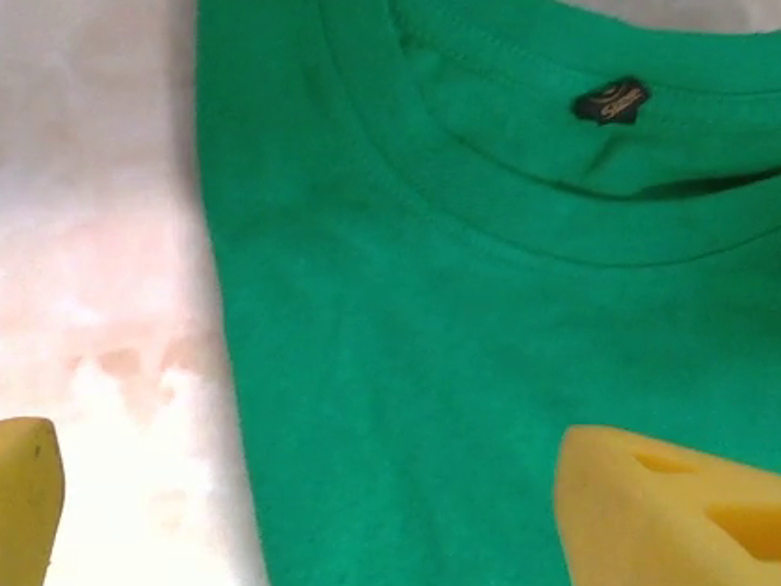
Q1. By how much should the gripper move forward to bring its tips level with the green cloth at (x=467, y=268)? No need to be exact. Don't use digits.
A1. One hundred two millimetres.

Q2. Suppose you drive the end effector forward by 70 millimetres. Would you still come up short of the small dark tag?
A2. Yes.

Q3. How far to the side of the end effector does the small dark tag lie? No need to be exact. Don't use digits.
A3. Right by eighty-four millimetres.

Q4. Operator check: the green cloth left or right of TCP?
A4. Right.

